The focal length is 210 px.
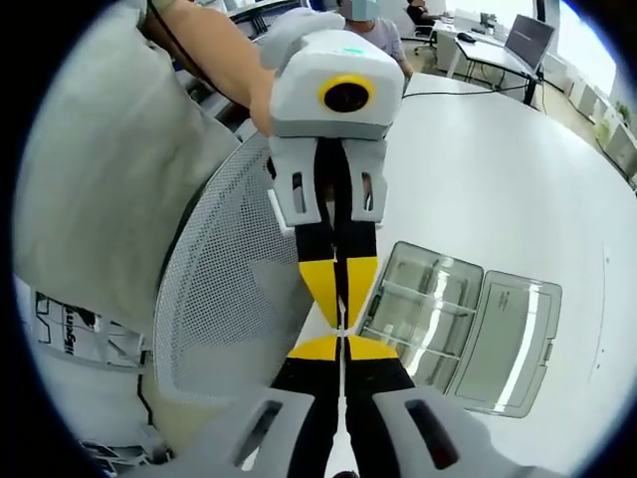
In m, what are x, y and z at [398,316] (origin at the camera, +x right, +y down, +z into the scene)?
(0.082, 0.095, 0.246)

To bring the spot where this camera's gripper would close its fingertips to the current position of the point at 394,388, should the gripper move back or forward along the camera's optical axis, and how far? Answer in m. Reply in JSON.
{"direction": "back", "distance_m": 0.069}

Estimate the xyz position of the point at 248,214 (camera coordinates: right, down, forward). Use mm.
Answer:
(-106, -33, 244)

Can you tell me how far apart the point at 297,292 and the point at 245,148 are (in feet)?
0.69

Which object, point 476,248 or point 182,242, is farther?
point 476,248

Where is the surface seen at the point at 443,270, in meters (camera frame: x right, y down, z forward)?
(0.146, 0.038, 0.252)

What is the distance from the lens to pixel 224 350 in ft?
0.70

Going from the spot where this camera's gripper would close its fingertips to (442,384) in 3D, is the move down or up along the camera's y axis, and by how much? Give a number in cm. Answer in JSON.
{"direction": "down", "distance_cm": 10.3}

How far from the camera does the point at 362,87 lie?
7.9 centimetres

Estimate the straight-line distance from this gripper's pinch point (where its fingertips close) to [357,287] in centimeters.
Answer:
2.8

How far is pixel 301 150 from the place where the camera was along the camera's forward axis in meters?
0.12

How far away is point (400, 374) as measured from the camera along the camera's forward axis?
66 mm

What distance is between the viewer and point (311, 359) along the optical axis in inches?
3.06

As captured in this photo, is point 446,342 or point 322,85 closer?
point 322,85

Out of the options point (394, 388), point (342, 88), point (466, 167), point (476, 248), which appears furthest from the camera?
point (466, 167)

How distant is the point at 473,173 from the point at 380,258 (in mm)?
233

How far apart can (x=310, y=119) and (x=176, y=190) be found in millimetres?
172

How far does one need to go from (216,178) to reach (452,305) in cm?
33.0

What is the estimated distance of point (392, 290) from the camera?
0.856 ft

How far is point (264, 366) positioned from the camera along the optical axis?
250 mm

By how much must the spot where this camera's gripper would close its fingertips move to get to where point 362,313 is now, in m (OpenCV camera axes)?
(0.026, 0.037, 0.131)

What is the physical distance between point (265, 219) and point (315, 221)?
0.523 ft

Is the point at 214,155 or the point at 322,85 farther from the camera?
the point at 214,155

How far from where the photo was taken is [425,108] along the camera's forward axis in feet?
1.28

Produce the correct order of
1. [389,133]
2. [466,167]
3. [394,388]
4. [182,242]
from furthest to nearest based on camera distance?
[389,133] > [466,167] > [182,242] > [394,388]

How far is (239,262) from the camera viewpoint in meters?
0.24

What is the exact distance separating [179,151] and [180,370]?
0.800 feet
